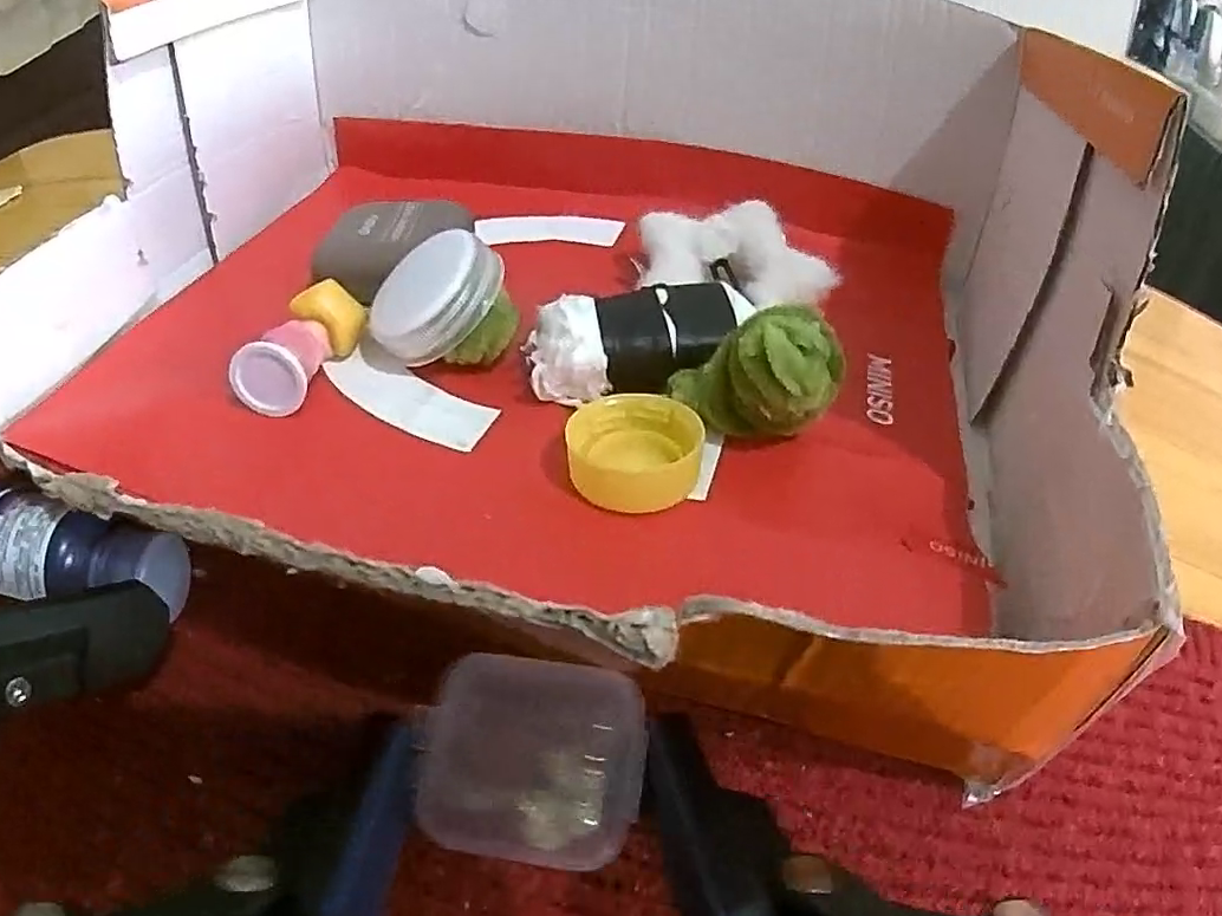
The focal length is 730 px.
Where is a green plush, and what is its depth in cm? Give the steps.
Location: (492, 336)
Edges: (464, 366), (514, 306)
Span in pixels = sqrt((514 - 464)^2 + (366 - 306)^2) = 78 px
Actual span ≈ 2.0 cm
Distance from the camera = focal length * actual span / span in pixels = 730 * 2.0 / 78 = 18.7 cm
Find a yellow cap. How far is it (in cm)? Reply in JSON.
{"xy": [636, 447], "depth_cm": 16.2}
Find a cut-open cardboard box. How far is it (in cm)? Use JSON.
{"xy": [1050, 143], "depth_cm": 13.8}
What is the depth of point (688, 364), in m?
0.172
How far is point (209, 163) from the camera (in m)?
0.223
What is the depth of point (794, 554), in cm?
14.3
